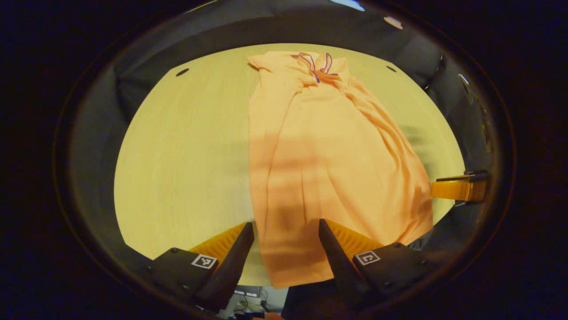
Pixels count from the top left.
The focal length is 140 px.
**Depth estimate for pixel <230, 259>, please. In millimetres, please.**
65 mm

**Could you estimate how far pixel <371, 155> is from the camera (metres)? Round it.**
0.15 m

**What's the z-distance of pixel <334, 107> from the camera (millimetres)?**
172 mm

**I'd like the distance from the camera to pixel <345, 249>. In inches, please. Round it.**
3 in

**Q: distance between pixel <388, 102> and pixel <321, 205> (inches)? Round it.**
9 in

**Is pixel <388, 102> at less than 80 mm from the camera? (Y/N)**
N

